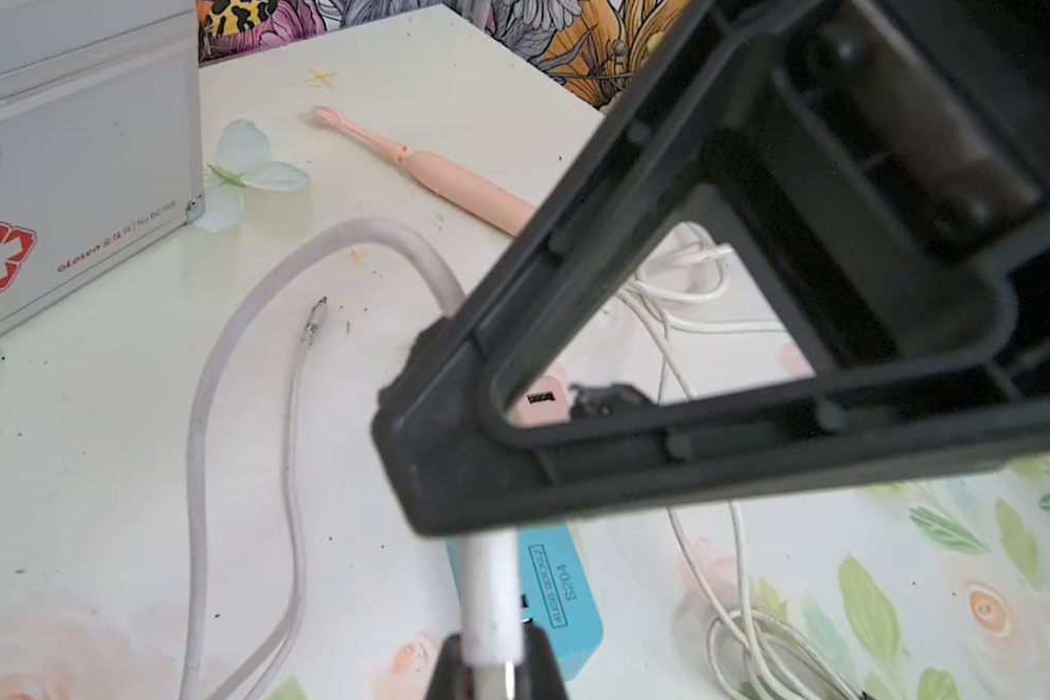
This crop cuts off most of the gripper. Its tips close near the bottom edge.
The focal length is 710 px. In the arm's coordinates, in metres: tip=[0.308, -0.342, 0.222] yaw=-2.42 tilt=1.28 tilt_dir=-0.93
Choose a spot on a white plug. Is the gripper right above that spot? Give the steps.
White plug: pixel (489, 603)
Going straight down, the gripper lands at: (502, 674)
Error right in the image: about -0.006 m
Error up in the image: about 0.002 m
Image right, in the arm's axes = (cos(yaw), sin(yaw)) = (cos(-2.42), sin(-2.42)) = (-0.751, -0.661)
Image up, in the arm's axes = (-sin(yaw), cos(yaw)) = (0.661, -0.751)
Move = error right * image right + error up * image up = -0.006 * (-0.751, -0.661) + 0.002 * (0.661, -0.751) = (0.006, 0.002) m
Target = tip + move = (0.308, -0.342) + (0.006, 0.002) = (0.314, -0.340) m
Length of the move = sqrt(0.006^2 + 0.002^2) = 0.006 m
Lined up (within 0.02 m)? 0.006 < 0.02, so yes
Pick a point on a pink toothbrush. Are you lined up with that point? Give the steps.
Pink toothbrush: pixel (421, 168)
Going straight down, the gripper lands at: (502, 674)
Error right in the image: about -0.003 m
Error up in the image: about 0.392 m
Image right, in the arm's axes = (cos(yaw), sin(yaw)) = (cos(-2.42), sin(-2.42)) = (-0.751, -0.661)
Image up, in the arm's axes = (-sin(yaw), cos(yaw)) = (0.661, -0.751)
Move = error right * image right + error up * image up = -0.003 * (-0.751, -0.661) + 0.392 * (0.661, -0.751) = (0.261, -0.292) m
Target = tip + move = (0.308, -0.342) + (0.261, -0.292) = (0.569, -0.634) m
Length of the move = sqrt(0.261^2 + (-0.292)^2) = 0.392 m
Lined up (within 0.02 m)? 0.392 >= 0.02, so no
